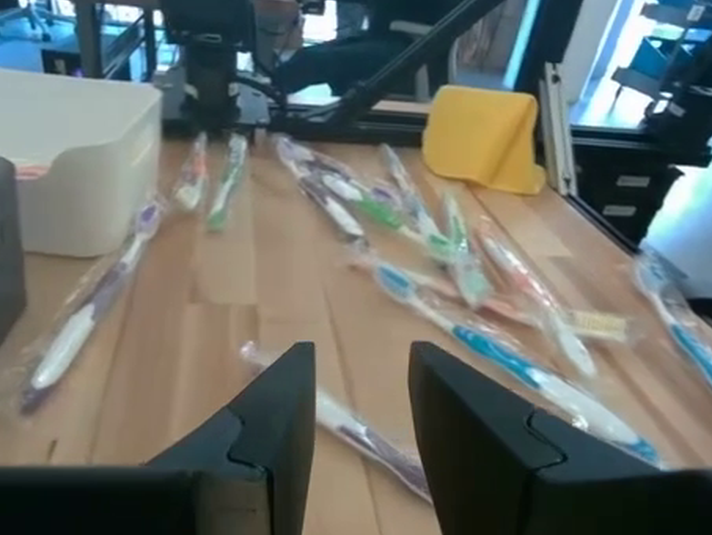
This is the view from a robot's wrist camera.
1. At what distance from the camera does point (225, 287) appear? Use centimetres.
33
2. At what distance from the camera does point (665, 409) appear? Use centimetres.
29
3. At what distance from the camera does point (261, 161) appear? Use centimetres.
51
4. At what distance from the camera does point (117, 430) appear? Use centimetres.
22
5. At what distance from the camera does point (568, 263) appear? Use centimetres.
42
